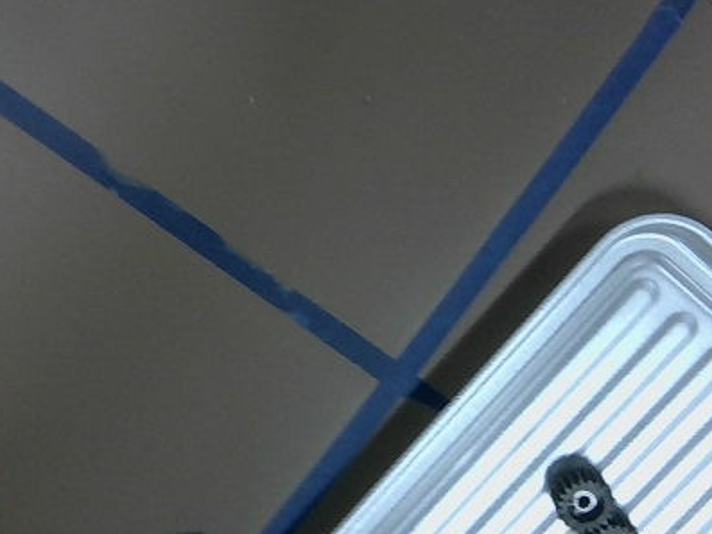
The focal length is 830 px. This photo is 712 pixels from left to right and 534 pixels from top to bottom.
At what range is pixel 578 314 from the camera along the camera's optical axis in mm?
301

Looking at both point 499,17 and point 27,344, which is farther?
point 27,344

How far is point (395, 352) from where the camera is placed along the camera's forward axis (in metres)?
0.307

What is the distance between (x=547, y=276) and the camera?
301 mm

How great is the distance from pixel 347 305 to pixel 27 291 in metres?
0.114

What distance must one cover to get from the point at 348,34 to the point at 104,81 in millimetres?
86

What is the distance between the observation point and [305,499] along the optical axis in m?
0.317

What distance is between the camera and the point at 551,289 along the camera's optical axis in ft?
0.990

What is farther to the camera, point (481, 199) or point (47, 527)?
point (47, 527)

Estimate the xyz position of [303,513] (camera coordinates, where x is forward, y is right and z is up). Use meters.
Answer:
(0.318, -0.020, -0.093)

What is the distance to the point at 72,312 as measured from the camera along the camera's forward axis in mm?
306

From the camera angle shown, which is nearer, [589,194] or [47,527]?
[589,194]

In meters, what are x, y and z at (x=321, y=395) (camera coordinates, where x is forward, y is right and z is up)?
(0.310, -0.012, -0.047)

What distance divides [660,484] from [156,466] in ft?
0.622

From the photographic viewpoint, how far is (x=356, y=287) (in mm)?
303

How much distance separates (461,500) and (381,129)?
14.2cm

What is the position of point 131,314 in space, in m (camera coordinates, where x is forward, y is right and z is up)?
(0.306, -0.081, -0.017)

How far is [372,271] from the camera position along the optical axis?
30.1cm

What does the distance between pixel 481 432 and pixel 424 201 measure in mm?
89

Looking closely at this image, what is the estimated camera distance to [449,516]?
0.315 metres

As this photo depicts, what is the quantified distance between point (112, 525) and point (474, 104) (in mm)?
207
